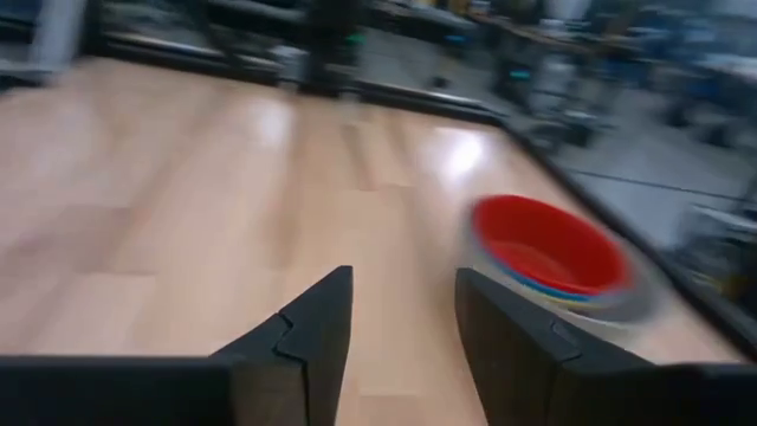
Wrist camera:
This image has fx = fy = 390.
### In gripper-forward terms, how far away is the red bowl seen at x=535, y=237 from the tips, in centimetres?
Around 22.3 centimetres forward.

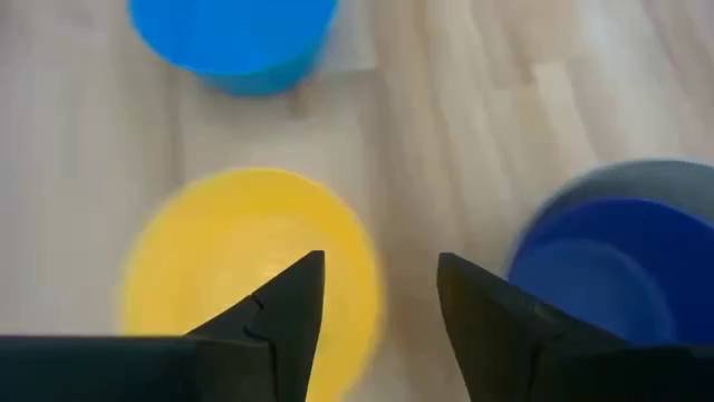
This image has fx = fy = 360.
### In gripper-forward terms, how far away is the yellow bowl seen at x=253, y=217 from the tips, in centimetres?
Around 9.0 centimetres forward.

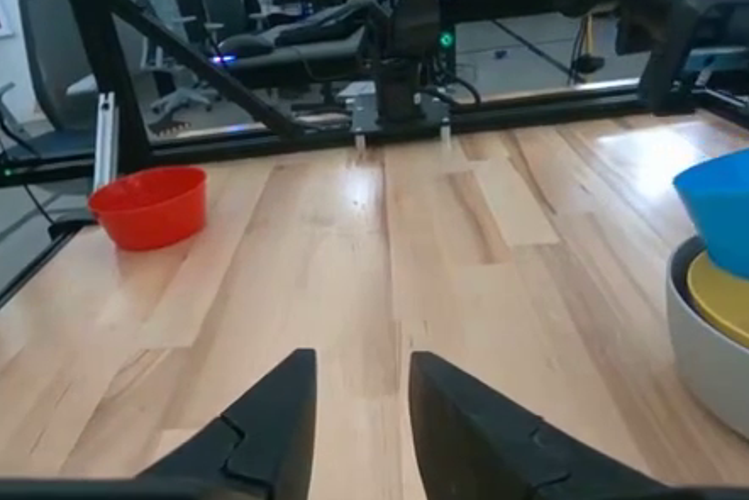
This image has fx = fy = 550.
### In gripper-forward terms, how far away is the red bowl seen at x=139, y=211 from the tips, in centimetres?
Around 39.6 centimetres forward.

